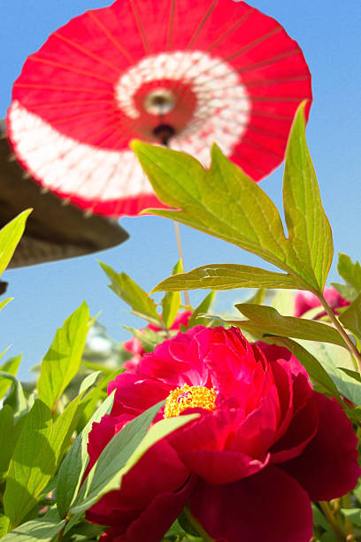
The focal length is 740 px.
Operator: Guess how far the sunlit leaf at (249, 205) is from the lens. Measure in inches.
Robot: 16.1 in.
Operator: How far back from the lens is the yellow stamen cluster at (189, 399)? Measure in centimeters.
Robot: 44.7 cm.
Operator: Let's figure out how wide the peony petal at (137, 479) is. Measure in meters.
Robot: 0.057 m.
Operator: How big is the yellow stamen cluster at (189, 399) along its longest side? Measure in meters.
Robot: 0.031 m.
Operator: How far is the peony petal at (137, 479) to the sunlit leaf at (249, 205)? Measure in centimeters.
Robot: 15.7 cm.
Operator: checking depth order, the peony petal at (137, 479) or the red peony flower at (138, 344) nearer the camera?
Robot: The peony petal.
